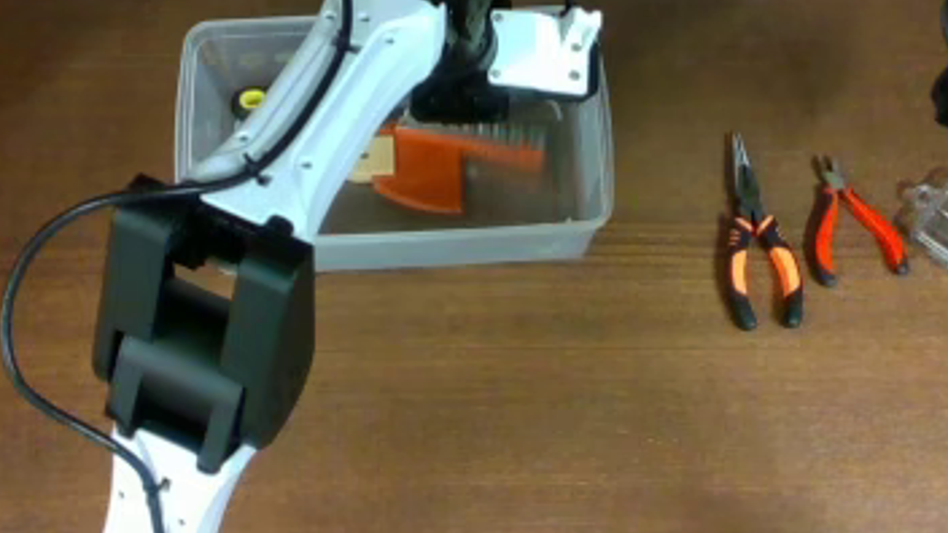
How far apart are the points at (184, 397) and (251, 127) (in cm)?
13.2
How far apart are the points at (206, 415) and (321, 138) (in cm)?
14.2
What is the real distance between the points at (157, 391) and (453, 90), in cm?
34.2
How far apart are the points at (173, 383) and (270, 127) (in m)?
0.129
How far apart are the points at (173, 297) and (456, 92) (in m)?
0.314
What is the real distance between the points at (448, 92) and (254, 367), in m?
0.337
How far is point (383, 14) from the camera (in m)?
0.639
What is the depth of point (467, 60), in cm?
79.9
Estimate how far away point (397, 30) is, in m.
0.635
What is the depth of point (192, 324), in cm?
58.4
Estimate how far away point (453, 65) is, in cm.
79.9
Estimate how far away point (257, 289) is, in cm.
54.4
